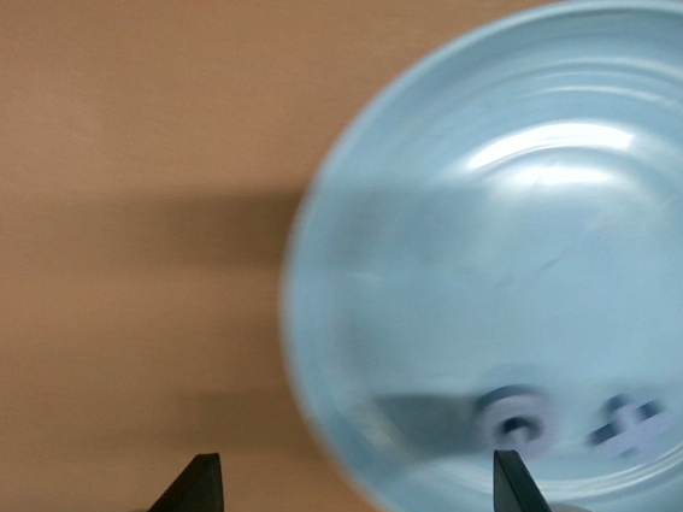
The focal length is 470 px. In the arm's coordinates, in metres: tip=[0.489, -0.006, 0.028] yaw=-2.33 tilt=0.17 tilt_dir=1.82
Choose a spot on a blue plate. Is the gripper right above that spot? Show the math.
Blue plate: at (536, 223)
Spot straight below the gripper: (363, 435)
Error right in the picture ≈ 0.063 m
Error up in the picture ≈ 0.080 m
Picture right, in the arm's axes = (cos(yaw), sin(yaw)) = (cos(-2.33), sin(-2.33)) = (-0.688, -0.725)
Picture up, in the arm's axes = (-sin(yaw), cos(yaw)) = (0.725, -0.688)
Move = error right * picture right + error up * picture up = 0.063 * (-0.688, -0.725) + 0.080 * (0.725, -0.688) = (0.015, -0.101) m
New position = tip + move = (0.489, -0.006) + (0.015, -0.101) = (0.504, -0.107) m
Distance to move = sqrt(0.015^2 + (-0.101)^2) = 0.102 m
Lined up (within 0.02 m)? 0.102 >= 0.02, so no
